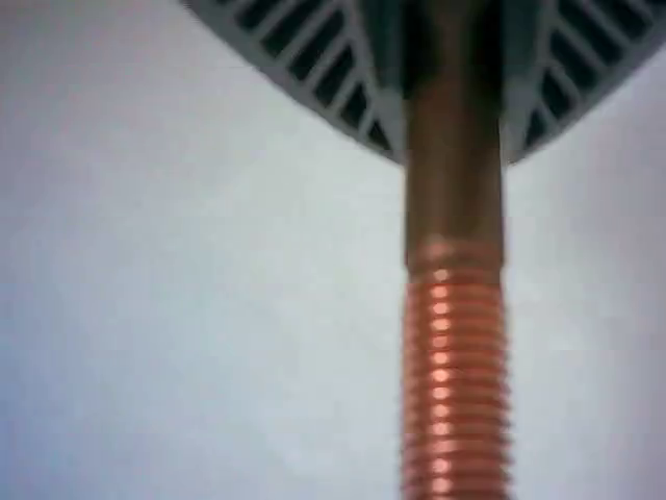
Operator: Could you estimate how far pixel (659, 149) is from the camera? Reply in plain English.
Robot: The camera is separated from pixel (659, 149) by 166 millimetres.
